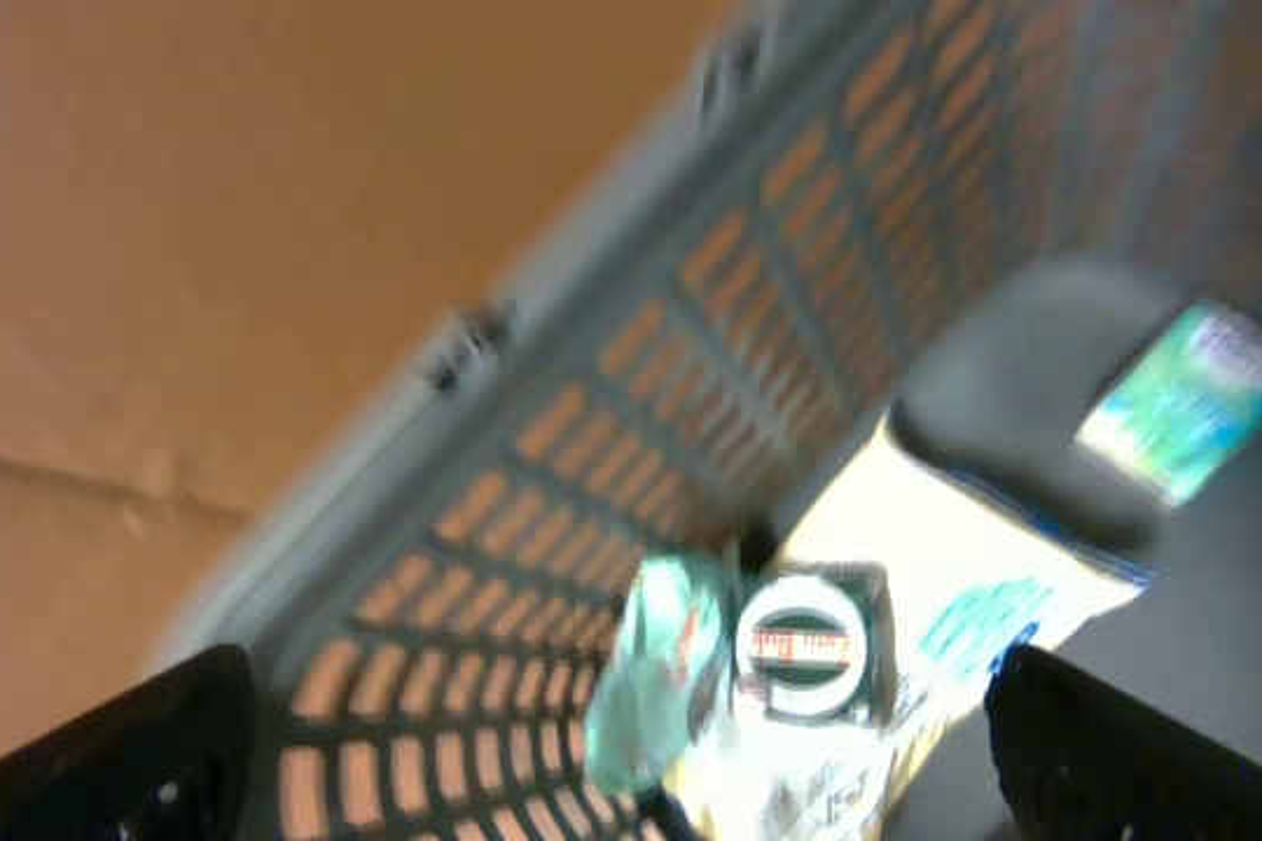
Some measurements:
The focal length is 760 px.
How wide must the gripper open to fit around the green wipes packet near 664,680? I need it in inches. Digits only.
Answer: 2.1
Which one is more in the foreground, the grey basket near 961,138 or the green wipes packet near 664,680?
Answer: grey basket
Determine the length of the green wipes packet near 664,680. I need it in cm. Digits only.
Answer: 10.9
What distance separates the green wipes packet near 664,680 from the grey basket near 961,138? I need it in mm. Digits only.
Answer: 259
